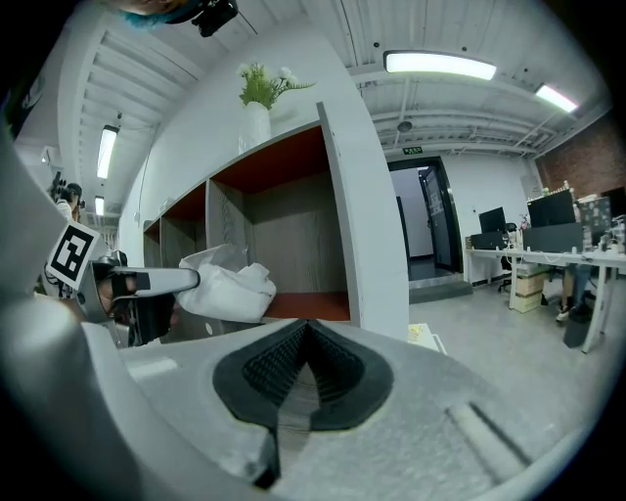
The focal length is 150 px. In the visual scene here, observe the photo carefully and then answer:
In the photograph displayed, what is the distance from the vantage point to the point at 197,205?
13.89 inches

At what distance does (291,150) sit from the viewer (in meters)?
0.22

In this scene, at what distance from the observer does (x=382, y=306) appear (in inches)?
10.38

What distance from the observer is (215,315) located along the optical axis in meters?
0.16

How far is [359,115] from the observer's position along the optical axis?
272 mm

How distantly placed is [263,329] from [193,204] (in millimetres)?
432

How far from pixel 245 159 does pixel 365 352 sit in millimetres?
297

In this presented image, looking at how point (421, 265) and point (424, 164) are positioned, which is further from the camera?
point (421, 265)

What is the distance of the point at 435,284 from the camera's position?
85.83 inches

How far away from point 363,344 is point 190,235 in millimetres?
623

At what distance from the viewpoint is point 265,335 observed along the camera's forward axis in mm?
80

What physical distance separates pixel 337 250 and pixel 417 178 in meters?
4.10

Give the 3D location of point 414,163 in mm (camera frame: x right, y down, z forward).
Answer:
(2198, -1833, 2577)

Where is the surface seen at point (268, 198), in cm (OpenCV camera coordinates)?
(-11.0, -12.5, 34.9)

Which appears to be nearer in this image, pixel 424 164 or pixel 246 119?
pixel 246 119

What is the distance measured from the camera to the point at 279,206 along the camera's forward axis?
0.34 meters

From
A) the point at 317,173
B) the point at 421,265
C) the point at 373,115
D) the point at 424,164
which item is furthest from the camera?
the point at 421,265

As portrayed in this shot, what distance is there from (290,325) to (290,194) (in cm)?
29.6

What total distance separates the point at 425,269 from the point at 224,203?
3.69 metres

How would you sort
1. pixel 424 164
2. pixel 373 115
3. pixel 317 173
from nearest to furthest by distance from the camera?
pixel 317 173 → pixel 373 115 → pixel 424 164

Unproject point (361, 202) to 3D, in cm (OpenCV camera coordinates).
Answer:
(9.6, -9.2, 27.7)

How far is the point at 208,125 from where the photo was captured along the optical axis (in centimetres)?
47.5

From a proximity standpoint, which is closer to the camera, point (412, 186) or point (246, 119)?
point (246, 119)
